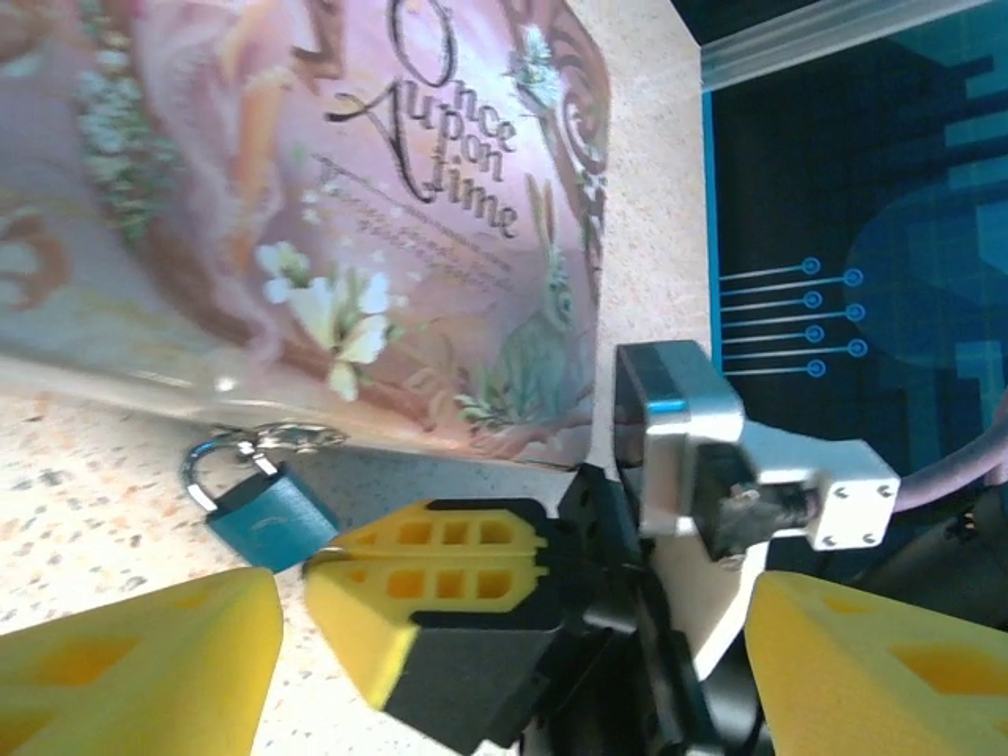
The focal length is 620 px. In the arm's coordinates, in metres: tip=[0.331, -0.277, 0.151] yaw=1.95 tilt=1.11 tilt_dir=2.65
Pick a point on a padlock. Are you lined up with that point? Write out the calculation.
Padlock: at (271, 518)
Going straight down, the gripper lands at: (99, 538)
Error right in the image ≈ 0.017 m
Error up in the image ≈ 0.006 m
Image right, in the arm's axes = (cos(yaw), sin(yaw)) = (cos(1.95), sin(1.95)) = (-0.370, 0.929)
Image up, in the arm's axes = (-sin(yaw), cos(yaw)) = (-0.929, -0.370)
Move = error right × image right + error up × image up = 0.017 × (-0.370, 0.929) + 0.006 × (-0.929, -0.370) = (-0.012, 0.014) m
Target = tip + move = (0.331, -0.277) + (-0.012, 0.014) = (0.319, -0.263) m
Length of the move = √((-0.012)² + 0.014²) = 0.018 m
Lined up (within 0.02 m)? 0.018 < 0.02, so yes
